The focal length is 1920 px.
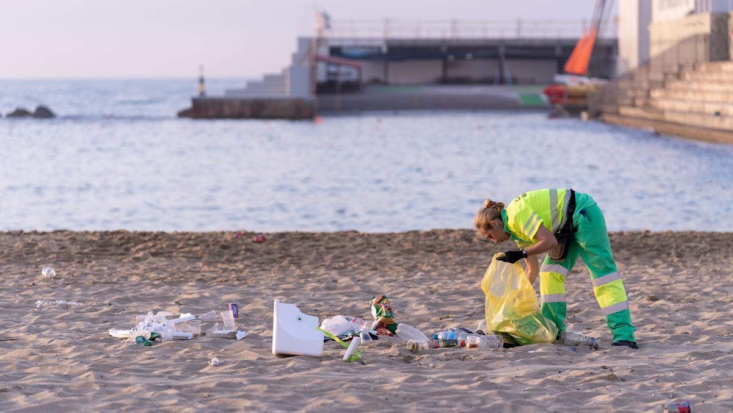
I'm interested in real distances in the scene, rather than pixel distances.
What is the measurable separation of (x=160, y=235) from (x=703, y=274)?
726 cm

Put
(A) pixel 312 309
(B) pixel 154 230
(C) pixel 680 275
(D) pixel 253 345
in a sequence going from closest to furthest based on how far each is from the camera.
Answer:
(D) pixel 253 345 < (A) pixel 312 309 < (C) pixel 680 275 < (B) pixel 154 230

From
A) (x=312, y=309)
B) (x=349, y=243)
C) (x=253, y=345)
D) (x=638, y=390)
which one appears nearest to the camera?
(x=638, y=390)

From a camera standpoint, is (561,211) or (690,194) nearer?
(561,211)

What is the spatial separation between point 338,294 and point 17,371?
591cm

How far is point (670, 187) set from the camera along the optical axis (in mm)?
36750

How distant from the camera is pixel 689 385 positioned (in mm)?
10398

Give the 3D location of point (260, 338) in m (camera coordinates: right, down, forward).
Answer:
(-0.71, 0.89, 12.92)

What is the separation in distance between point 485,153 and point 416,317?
1557 inches

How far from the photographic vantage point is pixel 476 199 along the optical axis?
34.2m

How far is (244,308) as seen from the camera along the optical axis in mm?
15203

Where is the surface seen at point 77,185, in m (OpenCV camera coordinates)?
(-5.96, -0.44, 39.66)

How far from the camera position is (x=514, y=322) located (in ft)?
40.3

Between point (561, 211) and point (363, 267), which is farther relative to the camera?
point (363, 267)

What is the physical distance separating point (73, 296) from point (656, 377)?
676 cm

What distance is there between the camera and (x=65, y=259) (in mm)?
19812

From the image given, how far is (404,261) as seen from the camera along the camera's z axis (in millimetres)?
20187

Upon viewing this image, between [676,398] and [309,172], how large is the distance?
113ft

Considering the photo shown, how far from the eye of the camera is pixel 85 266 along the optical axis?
62.8ft

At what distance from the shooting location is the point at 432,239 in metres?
22.9

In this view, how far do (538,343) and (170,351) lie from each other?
2364 millimetres

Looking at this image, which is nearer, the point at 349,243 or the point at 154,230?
the point at 349,243

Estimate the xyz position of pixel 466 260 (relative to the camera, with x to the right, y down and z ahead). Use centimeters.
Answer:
(107, 58, 2044)
